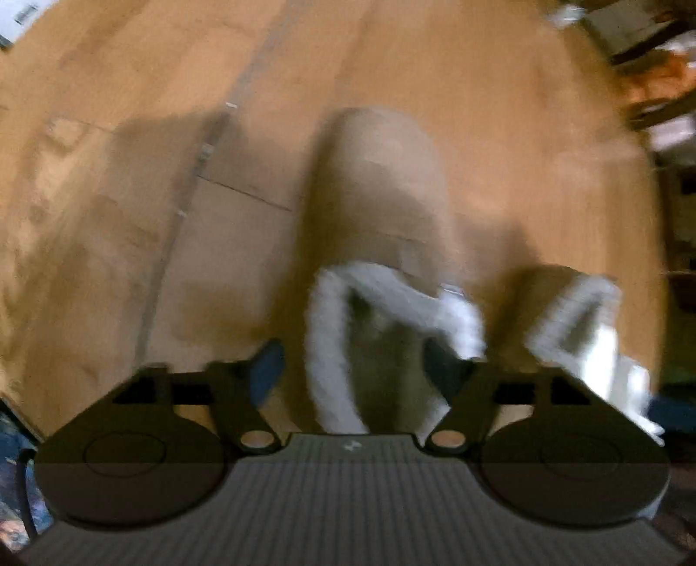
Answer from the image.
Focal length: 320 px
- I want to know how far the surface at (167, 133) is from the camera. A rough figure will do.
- Somewhere near 17 cm.
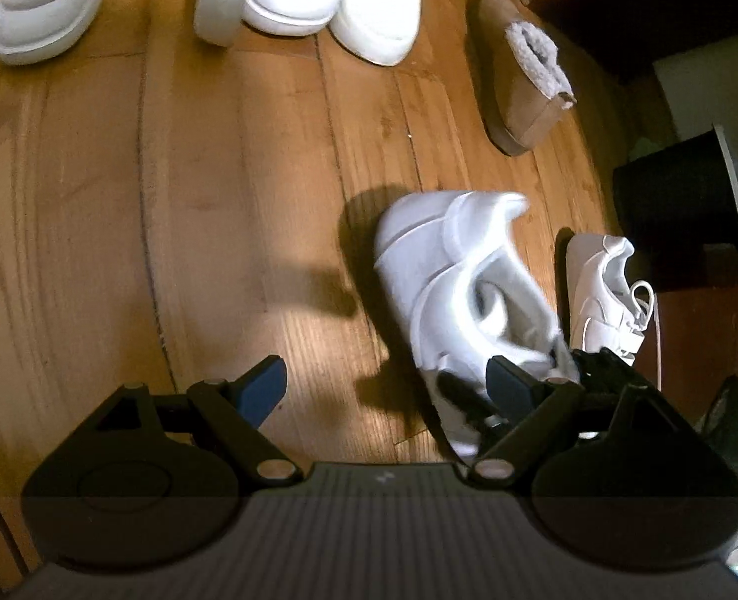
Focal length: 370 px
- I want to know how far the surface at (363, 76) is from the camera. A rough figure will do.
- Somewhere near 27 cm.
